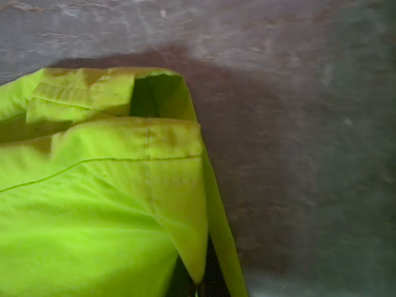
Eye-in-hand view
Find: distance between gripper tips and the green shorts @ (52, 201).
69 millimetres
